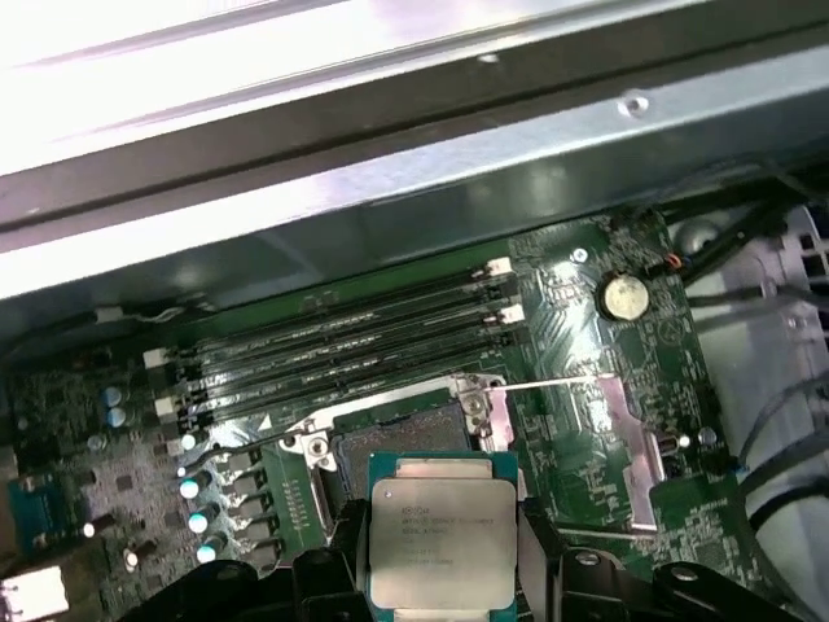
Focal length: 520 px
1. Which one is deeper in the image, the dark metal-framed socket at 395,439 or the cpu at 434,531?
dark metal-framed socket
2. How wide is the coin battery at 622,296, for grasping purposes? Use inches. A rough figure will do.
1
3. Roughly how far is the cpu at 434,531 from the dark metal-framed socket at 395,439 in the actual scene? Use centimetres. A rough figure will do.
8
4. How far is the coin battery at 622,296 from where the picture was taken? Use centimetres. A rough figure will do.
23
